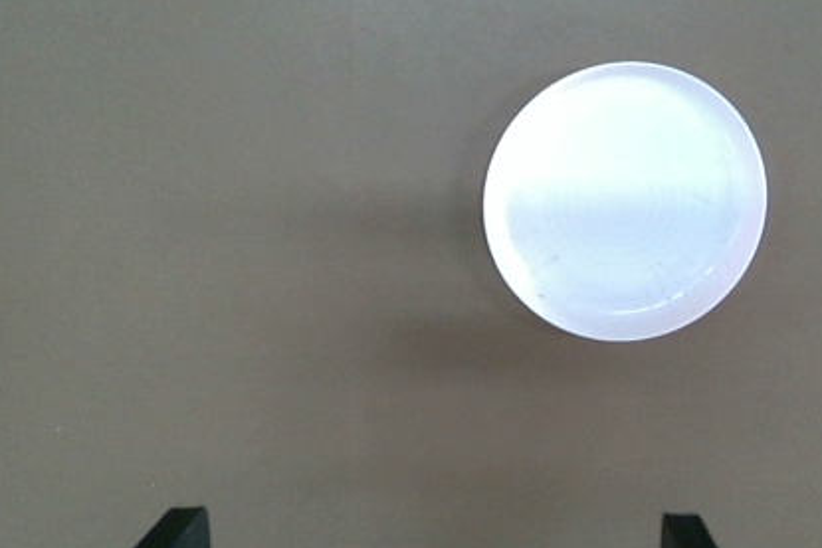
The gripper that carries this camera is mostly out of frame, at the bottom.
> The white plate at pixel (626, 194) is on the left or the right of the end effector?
Right
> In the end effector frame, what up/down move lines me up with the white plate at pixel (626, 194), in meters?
0.057 metres up
